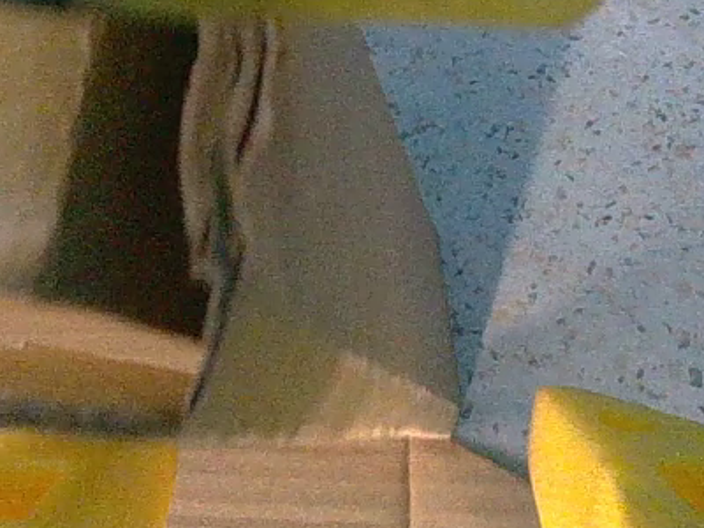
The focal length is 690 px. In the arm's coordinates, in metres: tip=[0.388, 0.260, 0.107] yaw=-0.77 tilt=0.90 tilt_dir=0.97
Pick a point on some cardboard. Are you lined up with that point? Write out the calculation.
Cardboard: pixel (418, 511)
Going straight down, the gripper lands at: (428, 447)
Offset right in the picture ≈ -0.004 m
Offset up in the picture ≈ -0.015 m
Picture right, in the arm's axes = (cos(yaw), sin(yaw)) = (cos(-0.77), sin(-0.77)) = (0.718, -0.696)
Picture up, in the arm's axes = (-sin(yaw), cos(yaw)) = (0.696, 0.718)
Move = offset right × picture right + offset up × picture up = -0.004 × (0.718, -0.696) + (-0.015) × (0.696, 0.718) = (-0.013, -0.008) m
New position = tip + move = (0.388, 0.260) + (-0.013, -0.008) = (0.375, 0.252) m
Distance to move = √((-0.013)² + (-0.008)²) = 0.015 m
Lined up (within 0.02 m)? 0.015 < 0.02, so yes
